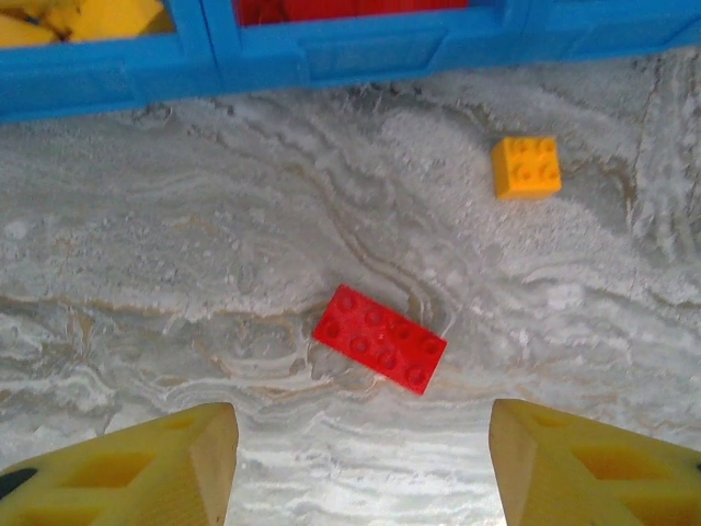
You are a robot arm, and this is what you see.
[request] What's the along-axis gap between the gripper tips and the red brick located at (380,339)? (Unit: cm)
[reply] Around 11.2 cm
[request] What's the along-axis gap between the gripper tips and the orange brick located at (526,164)? (Unit: cm)
[reply] Around 17.6 cm
[request] Would you say the orange brick located at (526,164) is left or right of the gripper?
[reply] Right
[request] Tell me whether the hand should shift up or down, as the wrist camera sees it, to point at the orange brick located at (526,164).
[reply] Up
